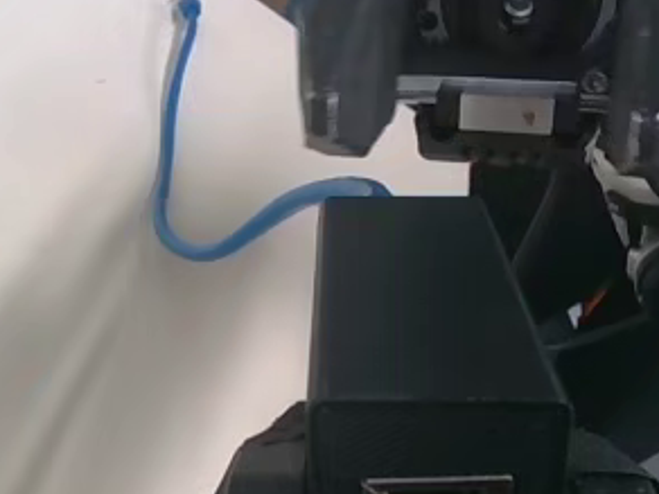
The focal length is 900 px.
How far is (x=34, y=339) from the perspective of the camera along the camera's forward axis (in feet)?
0.865

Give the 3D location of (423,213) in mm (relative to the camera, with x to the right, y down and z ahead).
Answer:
(11, -4, 110)

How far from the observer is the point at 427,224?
10.6 cm

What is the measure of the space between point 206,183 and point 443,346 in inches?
12.41

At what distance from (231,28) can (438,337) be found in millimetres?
463

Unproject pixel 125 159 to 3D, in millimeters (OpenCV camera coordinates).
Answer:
(-81, -34, 364)

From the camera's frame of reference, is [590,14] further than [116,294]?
No

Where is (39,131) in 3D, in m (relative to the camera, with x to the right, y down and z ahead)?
(-0.109, -0.042, 0.344)

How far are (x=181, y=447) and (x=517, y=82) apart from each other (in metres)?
0.153

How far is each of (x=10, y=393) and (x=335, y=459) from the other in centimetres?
19.5

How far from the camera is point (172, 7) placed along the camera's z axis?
504mm

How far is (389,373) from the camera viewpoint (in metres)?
0.074

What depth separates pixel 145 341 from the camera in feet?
0.960

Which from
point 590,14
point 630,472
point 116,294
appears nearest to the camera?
point 630,472

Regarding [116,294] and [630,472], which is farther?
[116,294]

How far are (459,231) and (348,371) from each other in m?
0.035

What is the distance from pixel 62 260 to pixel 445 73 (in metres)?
0.167

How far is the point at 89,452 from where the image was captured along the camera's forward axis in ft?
0.803

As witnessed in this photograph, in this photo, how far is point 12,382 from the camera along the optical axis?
0.809 feet

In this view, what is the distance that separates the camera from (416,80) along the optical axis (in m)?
0.179

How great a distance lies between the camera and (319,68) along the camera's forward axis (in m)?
0.133

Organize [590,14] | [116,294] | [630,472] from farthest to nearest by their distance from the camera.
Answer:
[116,294] → [590,14] → [630,472]
